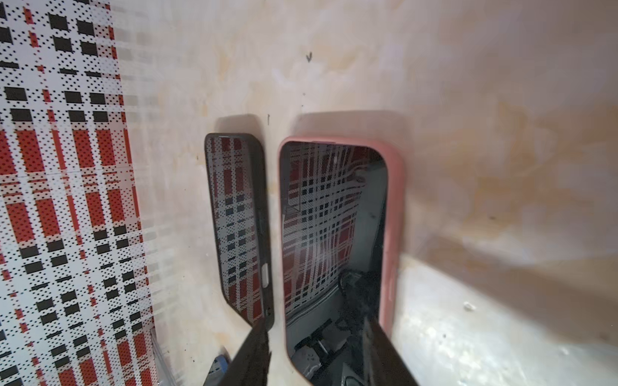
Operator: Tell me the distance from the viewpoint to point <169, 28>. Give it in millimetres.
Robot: 256 millimetres
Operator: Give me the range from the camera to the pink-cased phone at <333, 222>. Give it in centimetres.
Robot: 13 centimetres
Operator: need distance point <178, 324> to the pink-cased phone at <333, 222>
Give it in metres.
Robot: 0.44 metres
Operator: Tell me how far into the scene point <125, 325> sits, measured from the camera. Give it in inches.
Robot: 24 inches
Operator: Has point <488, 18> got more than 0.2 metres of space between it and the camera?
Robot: nope
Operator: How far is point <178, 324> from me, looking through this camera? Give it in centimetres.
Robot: 44 centimetres
